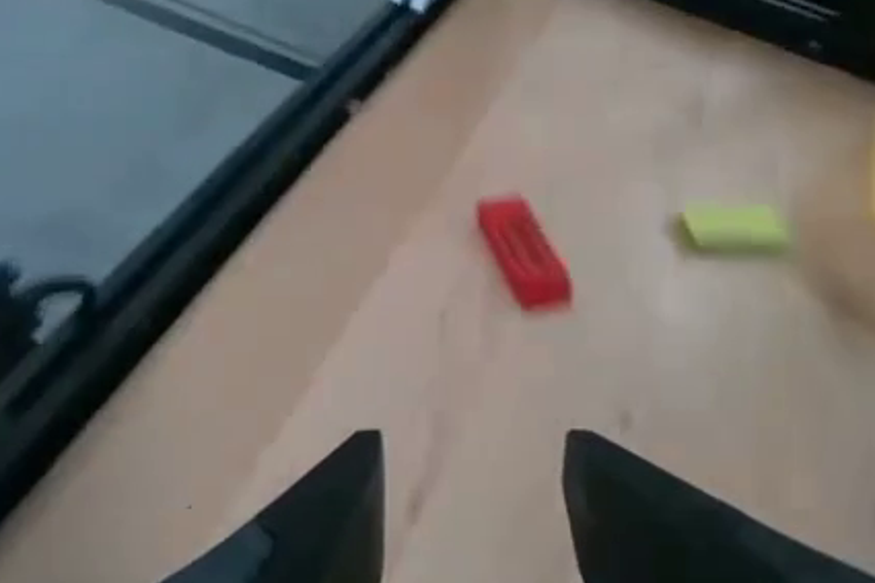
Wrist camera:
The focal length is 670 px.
Is the list [the red eraser at (530, 262), the yellow eraser at (725, 227)] already sorted by image x from largest to smallest, with x growing rightward? Answer: no
If you subtract the horizontal image position of the yellow eraser at (725, 227) from that of the red eraser at (530, 262), measured from the left edge, is the result positive? Answer: no
